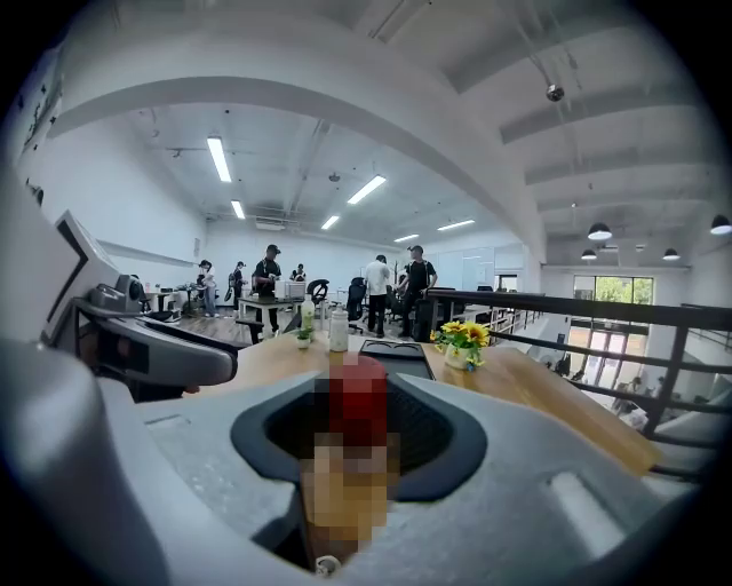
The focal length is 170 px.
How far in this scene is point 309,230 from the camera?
18.689ft

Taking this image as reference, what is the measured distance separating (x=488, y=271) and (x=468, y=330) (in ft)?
17.039

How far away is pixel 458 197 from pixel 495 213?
101.87 inches

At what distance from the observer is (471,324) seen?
0.557 meters

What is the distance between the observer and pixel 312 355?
2.082 ft

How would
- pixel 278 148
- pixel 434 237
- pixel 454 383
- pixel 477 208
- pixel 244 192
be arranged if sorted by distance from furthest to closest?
pixel 434 237 → pixel 477 208 → pixel 244 192 → pixel 278 148 → pixel 454 383

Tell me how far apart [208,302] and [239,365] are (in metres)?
5.037

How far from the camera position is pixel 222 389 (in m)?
0.340

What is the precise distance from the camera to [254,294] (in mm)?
2420

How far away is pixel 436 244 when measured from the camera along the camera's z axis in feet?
18.602

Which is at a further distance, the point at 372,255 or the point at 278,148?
the point at 372,255

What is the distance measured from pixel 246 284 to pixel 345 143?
4.852 m

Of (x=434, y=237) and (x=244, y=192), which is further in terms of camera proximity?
(x=434, y=237)

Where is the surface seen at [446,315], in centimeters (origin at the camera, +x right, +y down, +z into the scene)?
(59.7, 17.6, 118.4)

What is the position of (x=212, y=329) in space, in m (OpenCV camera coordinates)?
(-3.203, 0.797, 2.903)

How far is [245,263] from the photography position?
513.9 centimetres

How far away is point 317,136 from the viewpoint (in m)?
2.215
